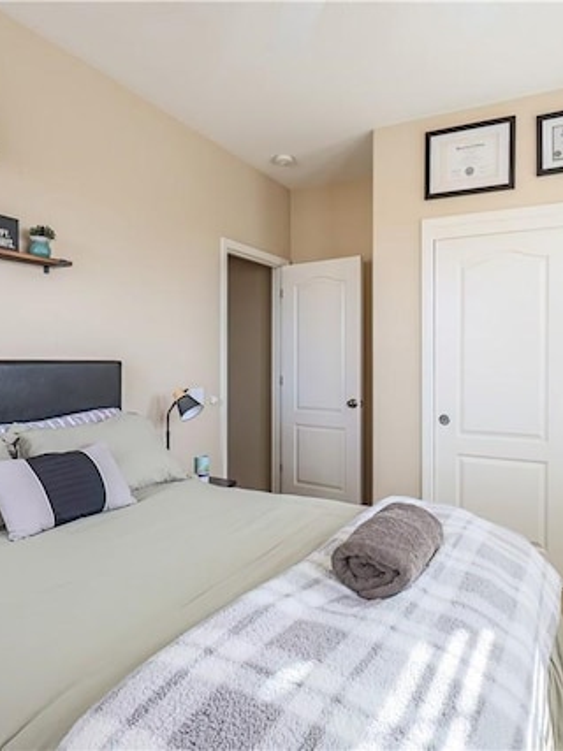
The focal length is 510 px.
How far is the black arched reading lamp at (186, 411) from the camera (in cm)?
290.9
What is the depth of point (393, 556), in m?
1.207
